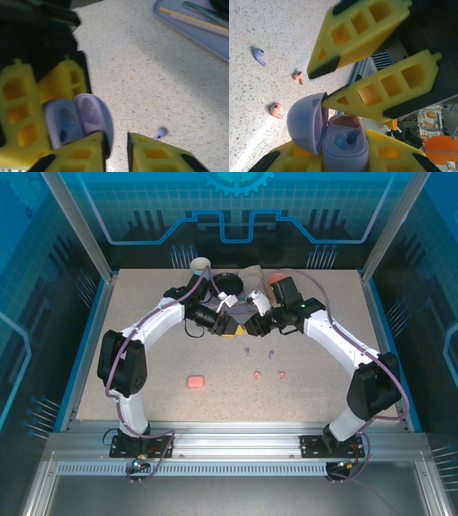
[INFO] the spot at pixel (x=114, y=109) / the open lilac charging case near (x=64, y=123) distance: 0.22 m
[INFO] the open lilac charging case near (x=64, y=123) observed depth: 0.08 m
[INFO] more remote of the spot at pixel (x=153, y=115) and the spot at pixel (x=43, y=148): the spot at pixel (x=153, y=115)
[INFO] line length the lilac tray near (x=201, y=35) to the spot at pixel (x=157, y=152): 0.29 m
